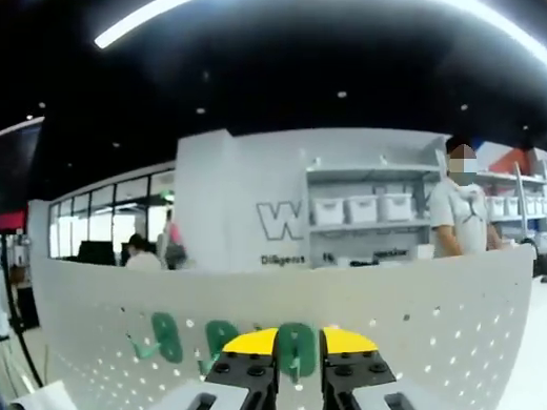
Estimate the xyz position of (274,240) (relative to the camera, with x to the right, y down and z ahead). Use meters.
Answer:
(0.004, 0.419, 2.636)

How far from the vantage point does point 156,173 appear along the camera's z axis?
11.985ft

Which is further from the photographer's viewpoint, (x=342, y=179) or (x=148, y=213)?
(x=148, y=213)

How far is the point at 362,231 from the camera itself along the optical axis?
2.204 metres

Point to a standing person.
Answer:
(458, 218)

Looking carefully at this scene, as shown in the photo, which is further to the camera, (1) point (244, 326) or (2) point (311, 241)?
(2) point (311, 241)

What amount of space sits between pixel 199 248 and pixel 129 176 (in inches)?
97.20

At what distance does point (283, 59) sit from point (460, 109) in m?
2.397

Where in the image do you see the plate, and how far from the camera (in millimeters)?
(431, 323), 114 millimeters

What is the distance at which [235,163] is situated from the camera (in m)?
2.885

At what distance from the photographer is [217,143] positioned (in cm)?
284.7

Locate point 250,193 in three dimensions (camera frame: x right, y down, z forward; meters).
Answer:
(-0.283, -0.139, 2.776)

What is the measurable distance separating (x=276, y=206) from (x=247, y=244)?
575 mm

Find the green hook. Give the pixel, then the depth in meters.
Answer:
[298, 349], 0.126 meters

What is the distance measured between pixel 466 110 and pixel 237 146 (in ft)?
10.658

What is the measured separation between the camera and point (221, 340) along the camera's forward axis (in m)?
0.135

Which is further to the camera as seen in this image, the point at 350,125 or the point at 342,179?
the point at 350,125

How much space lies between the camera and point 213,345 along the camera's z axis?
0.135 metres

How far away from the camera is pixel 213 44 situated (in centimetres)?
161.7

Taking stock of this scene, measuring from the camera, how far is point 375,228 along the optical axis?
2043mm
